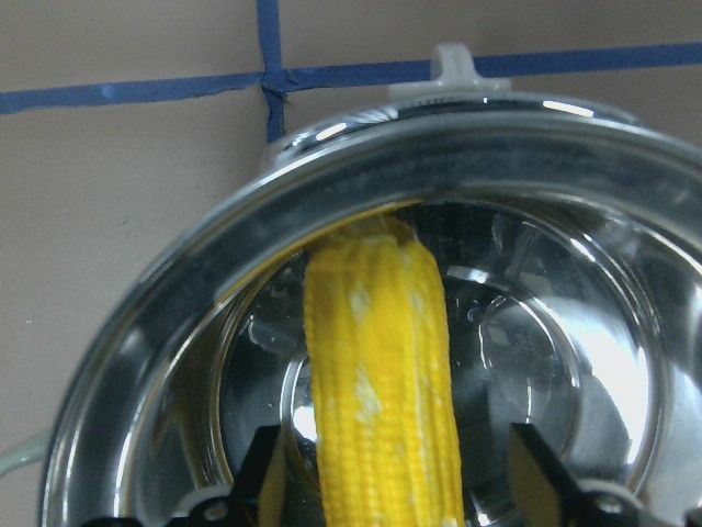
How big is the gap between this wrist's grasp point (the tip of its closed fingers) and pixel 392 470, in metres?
0.013

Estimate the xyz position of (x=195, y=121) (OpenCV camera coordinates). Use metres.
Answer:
(-0.075, -0.066, 0.237)

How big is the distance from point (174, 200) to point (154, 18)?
8.2cm

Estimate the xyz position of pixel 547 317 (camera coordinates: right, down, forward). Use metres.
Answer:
(0.082, 0.024, 0.216)

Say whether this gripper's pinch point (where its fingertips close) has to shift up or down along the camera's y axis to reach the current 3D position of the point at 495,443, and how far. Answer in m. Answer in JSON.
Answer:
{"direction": "down", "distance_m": 0.022}

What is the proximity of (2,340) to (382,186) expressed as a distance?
0.778 feet

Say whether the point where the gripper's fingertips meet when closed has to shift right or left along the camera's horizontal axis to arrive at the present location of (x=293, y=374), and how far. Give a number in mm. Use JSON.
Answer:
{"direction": "left", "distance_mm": 39}

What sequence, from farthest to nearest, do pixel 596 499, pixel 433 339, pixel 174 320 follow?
pixel 433 339 > pixel 174 320 > pixel 596 499

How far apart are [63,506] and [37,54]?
198 mm

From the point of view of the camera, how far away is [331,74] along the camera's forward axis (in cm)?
23.4

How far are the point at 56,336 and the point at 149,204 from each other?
85mm

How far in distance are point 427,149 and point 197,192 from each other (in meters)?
0.157

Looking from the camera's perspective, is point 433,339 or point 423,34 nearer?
point 433,339

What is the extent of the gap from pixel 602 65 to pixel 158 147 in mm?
211

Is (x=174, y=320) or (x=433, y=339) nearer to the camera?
(x=174, y=320)

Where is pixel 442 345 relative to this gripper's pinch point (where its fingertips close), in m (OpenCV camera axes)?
(0.017, -0.031, 0.009)

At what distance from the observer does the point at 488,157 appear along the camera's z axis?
118mm

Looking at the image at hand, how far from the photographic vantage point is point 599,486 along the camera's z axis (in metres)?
0.118

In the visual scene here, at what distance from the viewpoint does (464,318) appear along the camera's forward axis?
219mm

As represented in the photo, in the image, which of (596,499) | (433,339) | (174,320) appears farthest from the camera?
(433,339)

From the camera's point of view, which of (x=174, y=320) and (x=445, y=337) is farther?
(x=445, y=337)

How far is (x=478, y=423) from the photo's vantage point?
0.226 metres

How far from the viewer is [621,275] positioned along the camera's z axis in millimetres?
189

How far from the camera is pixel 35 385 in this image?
0.857ft

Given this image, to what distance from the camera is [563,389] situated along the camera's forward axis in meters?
0.222

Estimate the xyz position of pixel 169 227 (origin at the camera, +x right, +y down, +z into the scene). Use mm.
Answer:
(-90, -17, 246)

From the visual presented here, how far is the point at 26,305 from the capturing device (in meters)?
0.253
